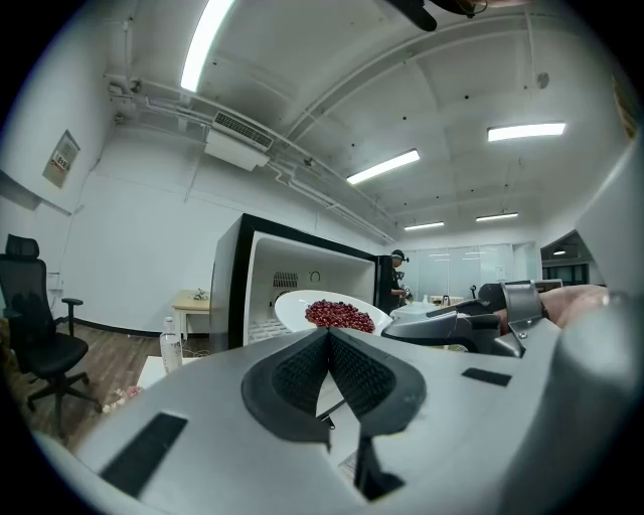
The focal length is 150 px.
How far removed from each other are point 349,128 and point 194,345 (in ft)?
13.035

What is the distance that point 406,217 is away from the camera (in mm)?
5043

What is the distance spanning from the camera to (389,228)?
18.077 feet

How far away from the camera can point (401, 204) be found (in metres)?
4.539

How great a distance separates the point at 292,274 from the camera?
1.580 feet

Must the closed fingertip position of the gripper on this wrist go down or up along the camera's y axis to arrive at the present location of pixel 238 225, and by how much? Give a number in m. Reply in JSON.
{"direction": "up", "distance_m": 0.096}

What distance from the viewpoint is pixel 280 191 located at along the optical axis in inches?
110.34

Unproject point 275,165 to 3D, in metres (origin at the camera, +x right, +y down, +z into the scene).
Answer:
(-0.769, -1.442, 2.152)

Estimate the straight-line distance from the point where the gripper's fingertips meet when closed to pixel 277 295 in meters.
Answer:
0.369

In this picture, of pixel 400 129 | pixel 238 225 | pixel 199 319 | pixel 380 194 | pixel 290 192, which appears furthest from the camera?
pixel 380 194

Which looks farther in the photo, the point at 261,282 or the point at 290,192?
the point at 290,192

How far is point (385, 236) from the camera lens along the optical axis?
4.842 meters

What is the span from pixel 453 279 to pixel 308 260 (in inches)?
216.36

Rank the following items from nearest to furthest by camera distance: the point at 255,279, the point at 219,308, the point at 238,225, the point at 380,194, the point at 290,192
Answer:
the point at 238,225
the point at 219,308
the point at 255,279
the point at 290,192
the point at 380,194

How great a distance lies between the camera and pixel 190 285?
5.672 feet

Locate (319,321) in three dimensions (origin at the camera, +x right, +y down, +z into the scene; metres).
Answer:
(-0.005, 0.076, 0.167)

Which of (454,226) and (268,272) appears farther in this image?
(454,226)

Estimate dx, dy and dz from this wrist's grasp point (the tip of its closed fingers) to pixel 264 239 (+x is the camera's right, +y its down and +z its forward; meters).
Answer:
(-0.103, -0.079, 0.123)

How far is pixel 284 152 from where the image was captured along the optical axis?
2269 mm

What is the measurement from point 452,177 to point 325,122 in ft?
10.485

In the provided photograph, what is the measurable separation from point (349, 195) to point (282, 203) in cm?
192.0

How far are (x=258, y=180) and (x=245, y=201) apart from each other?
50.5 centimetres

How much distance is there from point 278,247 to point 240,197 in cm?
256.8

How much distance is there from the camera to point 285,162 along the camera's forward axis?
2.262 meters

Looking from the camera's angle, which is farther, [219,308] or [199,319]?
[199,319]

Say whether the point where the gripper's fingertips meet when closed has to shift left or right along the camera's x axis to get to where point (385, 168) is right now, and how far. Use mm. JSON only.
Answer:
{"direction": "right", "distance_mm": 910}

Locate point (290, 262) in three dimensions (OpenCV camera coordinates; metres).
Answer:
(-0.105, 0.020, 0.473)
